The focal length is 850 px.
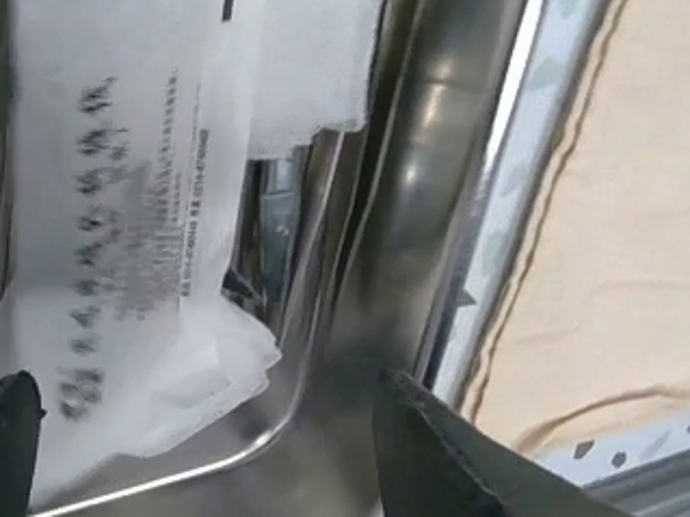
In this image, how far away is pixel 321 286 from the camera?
0.769 feet

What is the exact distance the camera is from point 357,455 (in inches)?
9.45

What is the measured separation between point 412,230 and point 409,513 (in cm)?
9.4

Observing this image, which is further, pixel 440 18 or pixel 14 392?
pixel 440 18

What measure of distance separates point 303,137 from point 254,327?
5.3 cm

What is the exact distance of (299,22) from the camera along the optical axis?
6.48 inches

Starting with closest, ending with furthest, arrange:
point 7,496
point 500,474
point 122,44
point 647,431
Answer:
1. point 500,474
2. point 7,496
3. point 122,44
4. point 647,431

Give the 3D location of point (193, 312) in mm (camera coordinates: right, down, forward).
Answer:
(-35, 12, 191)

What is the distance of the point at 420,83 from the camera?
0.639 feet

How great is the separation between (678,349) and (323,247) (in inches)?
8.20

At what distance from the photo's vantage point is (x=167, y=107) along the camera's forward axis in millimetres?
155

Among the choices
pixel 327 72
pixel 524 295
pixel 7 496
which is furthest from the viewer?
pixel 524 295

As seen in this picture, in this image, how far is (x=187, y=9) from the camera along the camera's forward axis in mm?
145

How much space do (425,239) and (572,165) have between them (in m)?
0.083

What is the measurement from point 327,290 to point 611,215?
0.110m

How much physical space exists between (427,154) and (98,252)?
0.078m

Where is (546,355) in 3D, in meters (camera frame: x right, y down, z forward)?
(0.071, 0.035, 0.314)

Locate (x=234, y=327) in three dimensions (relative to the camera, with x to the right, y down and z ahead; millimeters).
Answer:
(-27, 17, 204)

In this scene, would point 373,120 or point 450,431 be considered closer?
point 450,431

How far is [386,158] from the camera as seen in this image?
0.212 meters

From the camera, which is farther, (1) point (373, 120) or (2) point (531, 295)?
(2) point (531, 295)

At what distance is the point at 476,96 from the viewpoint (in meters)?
0.177

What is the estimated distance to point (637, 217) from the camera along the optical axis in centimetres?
29.8
